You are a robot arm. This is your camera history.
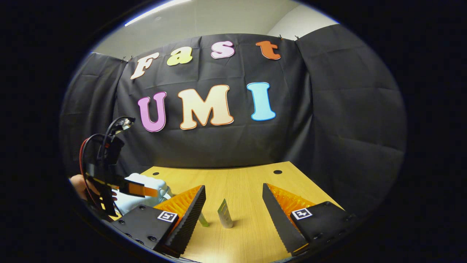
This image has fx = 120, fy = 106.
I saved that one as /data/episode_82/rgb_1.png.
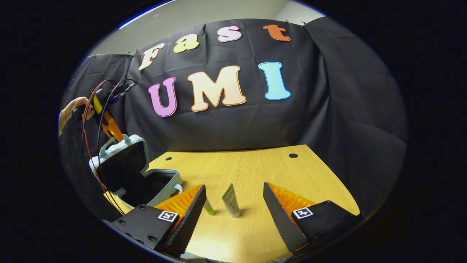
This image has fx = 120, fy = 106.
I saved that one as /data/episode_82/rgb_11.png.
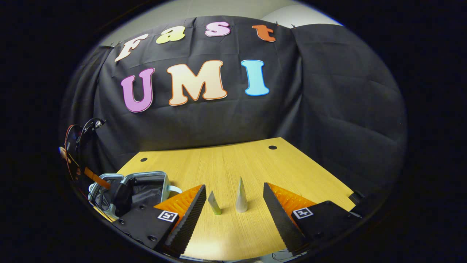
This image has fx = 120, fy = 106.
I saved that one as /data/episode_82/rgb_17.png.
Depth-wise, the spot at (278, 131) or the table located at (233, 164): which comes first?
table located at (233, 164)
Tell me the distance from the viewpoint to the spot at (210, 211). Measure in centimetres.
30.2
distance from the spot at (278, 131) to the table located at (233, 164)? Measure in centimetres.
48.8
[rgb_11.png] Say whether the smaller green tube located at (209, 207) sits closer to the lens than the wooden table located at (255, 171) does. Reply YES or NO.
YES
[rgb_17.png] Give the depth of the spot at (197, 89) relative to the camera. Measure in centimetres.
63.8
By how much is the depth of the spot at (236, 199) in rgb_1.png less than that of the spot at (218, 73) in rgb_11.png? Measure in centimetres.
20.4
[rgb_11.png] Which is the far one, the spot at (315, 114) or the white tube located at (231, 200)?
spot at (315, 114)
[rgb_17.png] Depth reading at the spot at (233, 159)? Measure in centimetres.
61.9
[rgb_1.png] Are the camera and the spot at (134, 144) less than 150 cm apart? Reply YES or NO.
YES
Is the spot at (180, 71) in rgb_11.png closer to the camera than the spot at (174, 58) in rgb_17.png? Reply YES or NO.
NO
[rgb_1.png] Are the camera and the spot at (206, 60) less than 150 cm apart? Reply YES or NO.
YES
